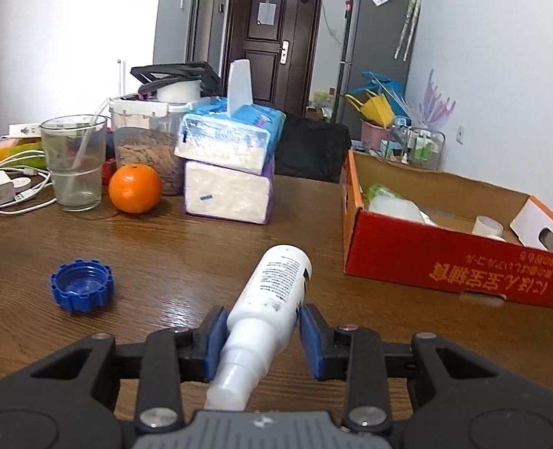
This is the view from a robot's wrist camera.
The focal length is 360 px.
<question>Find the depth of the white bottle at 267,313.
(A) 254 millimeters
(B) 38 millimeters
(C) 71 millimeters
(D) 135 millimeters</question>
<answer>D</answer>
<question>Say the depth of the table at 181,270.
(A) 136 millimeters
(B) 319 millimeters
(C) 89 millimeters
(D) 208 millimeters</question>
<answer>B</answer>
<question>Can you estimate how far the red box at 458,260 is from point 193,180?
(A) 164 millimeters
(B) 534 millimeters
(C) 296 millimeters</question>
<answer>C</answer>
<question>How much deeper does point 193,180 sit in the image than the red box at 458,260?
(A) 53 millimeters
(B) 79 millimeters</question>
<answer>B</answer>
